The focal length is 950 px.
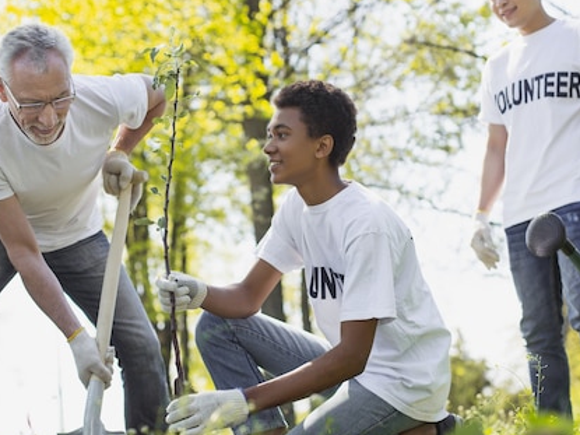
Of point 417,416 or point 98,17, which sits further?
point 98,17

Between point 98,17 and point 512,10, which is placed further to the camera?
point 98,17

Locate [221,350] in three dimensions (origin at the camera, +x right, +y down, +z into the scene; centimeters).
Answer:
(-25, 48, 343)

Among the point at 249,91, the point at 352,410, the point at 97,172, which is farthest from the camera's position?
the point at 249,91

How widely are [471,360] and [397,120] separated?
3.30 meters

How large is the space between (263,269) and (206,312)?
0.26 metres

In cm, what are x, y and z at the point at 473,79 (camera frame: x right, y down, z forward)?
(192, -145, 995)

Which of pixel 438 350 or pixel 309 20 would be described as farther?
pixel 309 20

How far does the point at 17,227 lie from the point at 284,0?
715 centimetres

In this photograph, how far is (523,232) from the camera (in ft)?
11.9

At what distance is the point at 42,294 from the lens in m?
3.14

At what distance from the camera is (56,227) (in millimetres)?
3509

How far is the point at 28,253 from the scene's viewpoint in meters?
3.19

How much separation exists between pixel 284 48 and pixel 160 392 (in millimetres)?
6867

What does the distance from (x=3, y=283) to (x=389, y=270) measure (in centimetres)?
143

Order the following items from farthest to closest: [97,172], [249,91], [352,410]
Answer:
1. [249,91]
2. [97,172]
3. [352,410]

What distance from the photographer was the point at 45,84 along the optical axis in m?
3.07

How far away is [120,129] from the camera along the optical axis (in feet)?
12.5

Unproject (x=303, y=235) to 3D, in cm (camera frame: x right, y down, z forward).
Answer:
(5, 6, 334)

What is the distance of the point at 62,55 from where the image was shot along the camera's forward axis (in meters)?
3.13

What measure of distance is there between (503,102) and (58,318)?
6.43ft

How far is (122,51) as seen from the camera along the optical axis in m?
9.79

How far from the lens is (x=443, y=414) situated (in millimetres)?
3167
